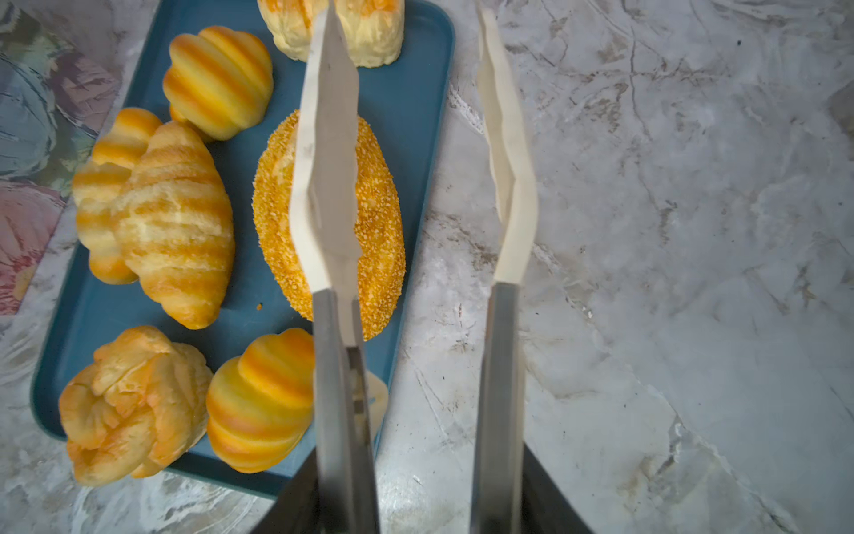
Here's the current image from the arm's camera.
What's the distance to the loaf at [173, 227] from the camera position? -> About 19.2cm.
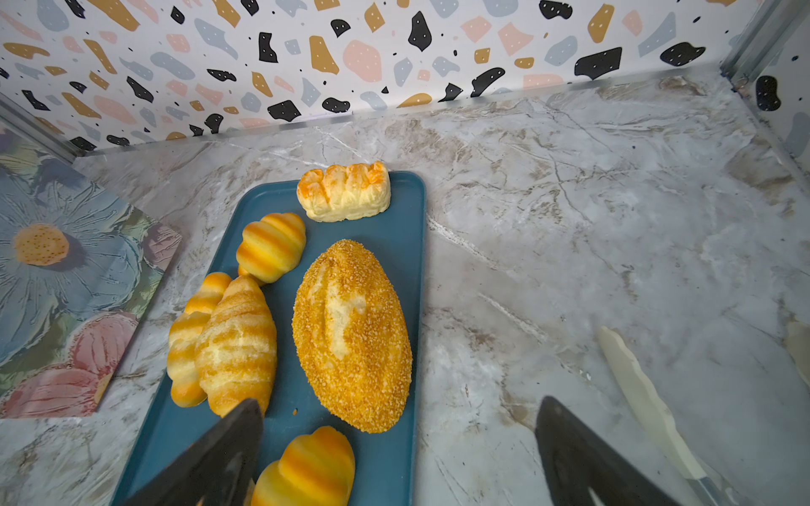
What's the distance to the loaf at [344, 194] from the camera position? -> About 32.5cm.
